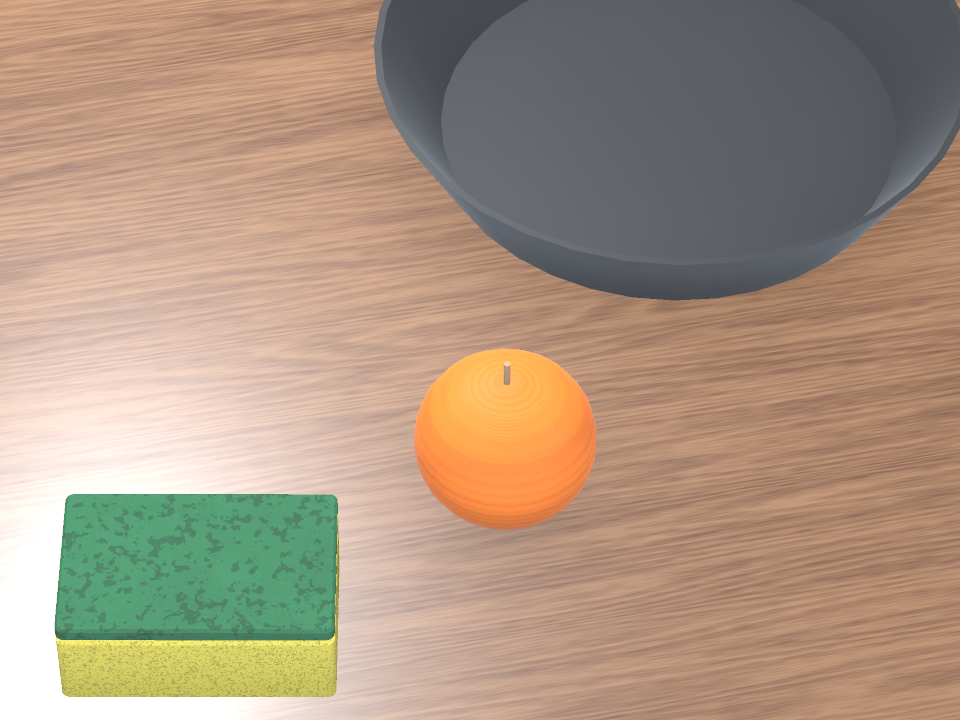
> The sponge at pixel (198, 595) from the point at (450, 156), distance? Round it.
roughly 0.3 m
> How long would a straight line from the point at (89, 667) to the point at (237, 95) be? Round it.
roughly 0.3 m
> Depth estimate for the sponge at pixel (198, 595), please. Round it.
roughly 1.3 m
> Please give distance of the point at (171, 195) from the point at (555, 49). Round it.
roughly 0.2 m
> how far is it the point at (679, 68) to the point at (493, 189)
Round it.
roughly 0.1 m
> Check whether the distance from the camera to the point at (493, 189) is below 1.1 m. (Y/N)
N
